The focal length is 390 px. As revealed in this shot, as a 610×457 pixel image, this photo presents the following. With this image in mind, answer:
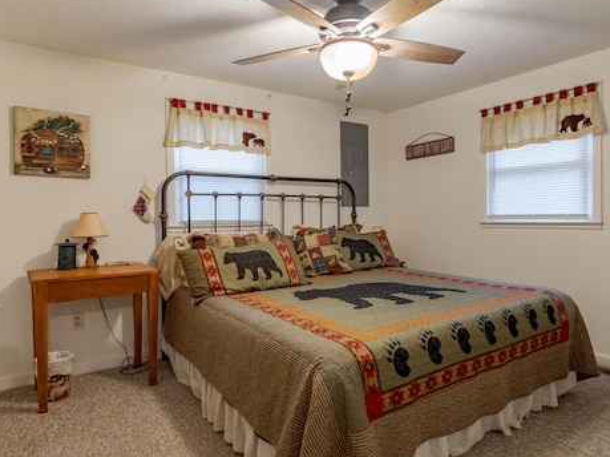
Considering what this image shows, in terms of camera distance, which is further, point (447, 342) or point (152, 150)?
point (152, 150)

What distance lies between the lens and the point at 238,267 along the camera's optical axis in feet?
8.61

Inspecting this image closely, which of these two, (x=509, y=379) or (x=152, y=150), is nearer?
(x=509, y=379)

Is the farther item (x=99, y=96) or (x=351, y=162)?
(x=351, y=162)

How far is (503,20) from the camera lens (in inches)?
91.8

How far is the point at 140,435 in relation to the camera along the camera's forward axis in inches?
83.1

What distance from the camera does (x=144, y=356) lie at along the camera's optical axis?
3153 millimetres

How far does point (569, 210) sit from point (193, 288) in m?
2.90

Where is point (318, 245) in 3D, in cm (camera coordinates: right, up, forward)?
(11, -14, 329)

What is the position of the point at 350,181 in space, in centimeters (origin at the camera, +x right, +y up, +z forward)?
(49, 52, 426)

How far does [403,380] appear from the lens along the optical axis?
5.19 feet

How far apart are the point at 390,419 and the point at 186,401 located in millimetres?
1471

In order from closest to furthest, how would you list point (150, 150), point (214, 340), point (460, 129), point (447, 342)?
point (447, 342) → point (214, 340) → point (150, 150) → point (460, 129)

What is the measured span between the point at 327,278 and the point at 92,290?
1.62 m

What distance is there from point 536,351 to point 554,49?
2135mm

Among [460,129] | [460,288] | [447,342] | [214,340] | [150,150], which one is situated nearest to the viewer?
[447,342]

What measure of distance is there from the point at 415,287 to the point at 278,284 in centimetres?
92

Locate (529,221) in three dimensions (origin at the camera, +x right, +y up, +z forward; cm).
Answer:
(191, 6, 330)

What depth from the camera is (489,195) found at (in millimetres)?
3588

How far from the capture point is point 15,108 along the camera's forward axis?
8.81 feet

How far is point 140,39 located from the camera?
2.61 metres

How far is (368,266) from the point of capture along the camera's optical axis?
137 inches

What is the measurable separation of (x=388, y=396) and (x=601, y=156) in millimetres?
2564
